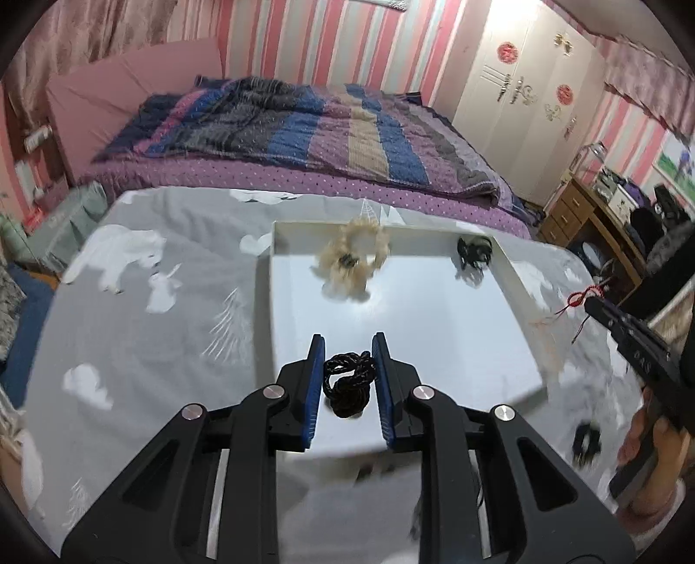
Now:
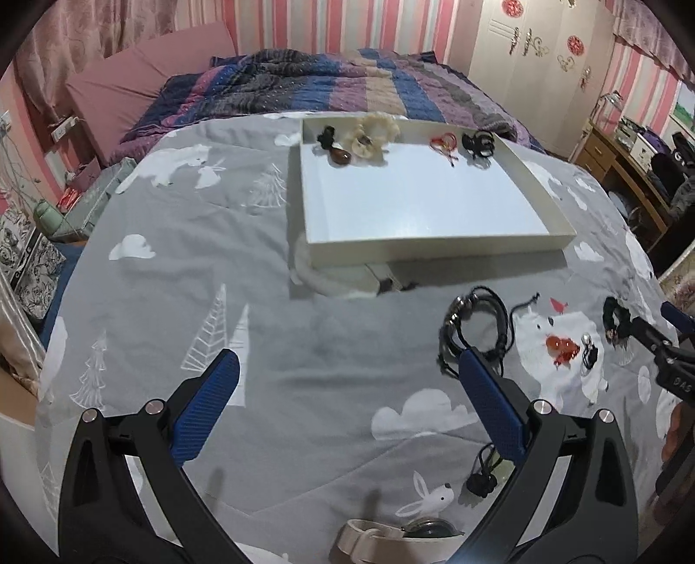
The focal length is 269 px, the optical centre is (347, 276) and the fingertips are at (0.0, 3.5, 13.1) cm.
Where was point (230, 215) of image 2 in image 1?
[190, 369]
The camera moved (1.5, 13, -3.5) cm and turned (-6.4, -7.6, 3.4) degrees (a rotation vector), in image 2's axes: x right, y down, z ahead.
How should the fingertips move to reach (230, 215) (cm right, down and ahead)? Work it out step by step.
Match in image 1: (190, 369)
Lens distortion: too large to triangulate
Depth by eye ≈ 25.9 cm
Right of the camera ≈ -12.2 cm
Down from the camera ≈ -6.4 cm
Offset = (right, down, depth) - fingertips = (-12.2, -6.4, 25.9) - (0.0, 3.5, 13.1) = (-12.2, -9.9, 12.8) cm
Would the fingertips close on that exact spot? no
